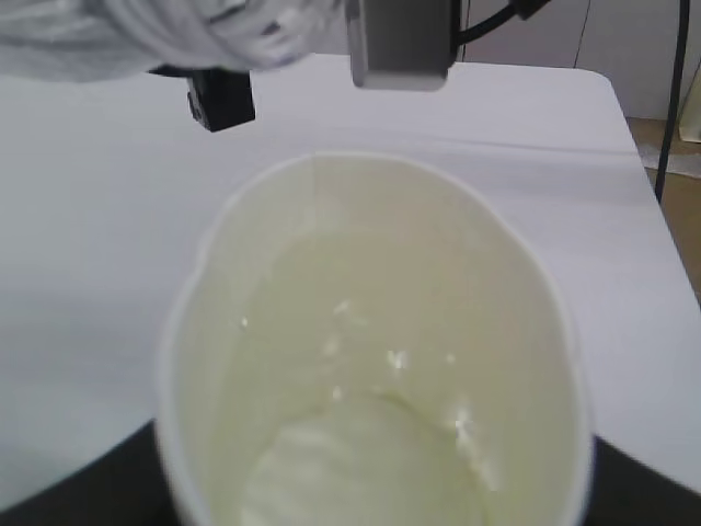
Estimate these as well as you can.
(1) Is the spot at column 308, row 92 at less than 100 cm from the camera? Format: JSON
Solution: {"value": true}
(2) How far does the camera sit from the spot at column 680, row 157? (in cm) Format: JSON
Solution: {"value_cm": 169.1}
(3) Is the spot at column 665, row 23 more in the foreground than the spot at column 698, row 448? Format: JSON
Solution: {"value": false}
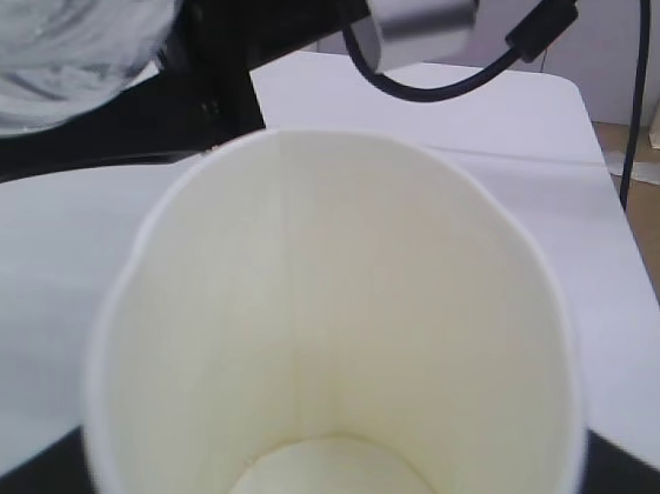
(4) Is the spot at column 568, row 133 at less than 100 cm from the camera? Format: JSON
Solution: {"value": true}
(5) How far does the camera sit from the spot at column 611, row 184? (in cm) Format: JSON
Solution: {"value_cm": 38.1}
(6) Is the spot at column 575, row 77 more in the foreground than the spot at column 361, row 91? Format: JSON
Solution: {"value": false}
